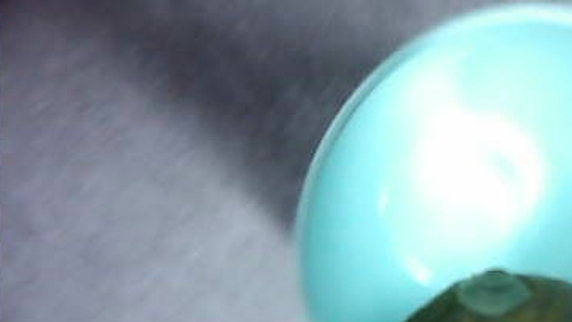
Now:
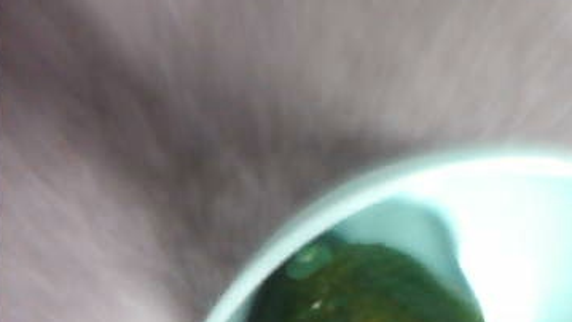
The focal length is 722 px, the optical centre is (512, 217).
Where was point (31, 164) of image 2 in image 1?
[155, 111]
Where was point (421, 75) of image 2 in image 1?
[427, 15]
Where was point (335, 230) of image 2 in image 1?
moved
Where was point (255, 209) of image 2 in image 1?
[318, 132]
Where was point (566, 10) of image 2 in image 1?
out of view
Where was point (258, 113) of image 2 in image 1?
[312, 57]
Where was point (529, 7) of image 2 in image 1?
out of view
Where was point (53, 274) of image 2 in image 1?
[176, 196]
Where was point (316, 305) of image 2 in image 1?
moved
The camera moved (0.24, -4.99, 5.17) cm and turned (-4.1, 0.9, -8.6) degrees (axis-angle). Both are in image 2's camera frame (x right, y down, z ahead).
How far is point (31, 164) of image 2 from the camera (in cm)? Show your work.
Same point in image 1: (155, 111)
Lens distortion: small
Without the rotation = (155, 111) rotated by (4.1, -0.9, 8.6) degrees = (159, 2)
Shift in y = 2 − 164 = -162 px
Pixels from centre = 2 − 217 = -215 px
Depth = (focal length × move down − pixels from centre × move ahead) ÷ shift = (722 × (-4.99) − (-215) × 5.17) ÷ (-162) = (-3602.78 − (-1111.55)) ÷ (-162) = -2491.23 ÷ (-162) = 15.4 cm
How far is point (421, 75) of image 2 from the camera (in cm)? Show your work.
Same point in image 1: (427, 15)
Lens distortion: small
Without the rotation = (427, 15) rotated by (4.1, -0.9, 8.6) degrees = (449, -54)
Shift in y = -54 − 75 = -129 px
Pixels from centre = -54 − 217 = -271 px
Depth = (focal length × move down − pixels from centre × move ahead) ÷ shift = (722 × (-4.99) − (-271) × 5.17) ÷ (-129) = (-3602.78 − (-1401.07)) ÷ (-129) = -2201.71 ÷ (-129) = 17.1 cm
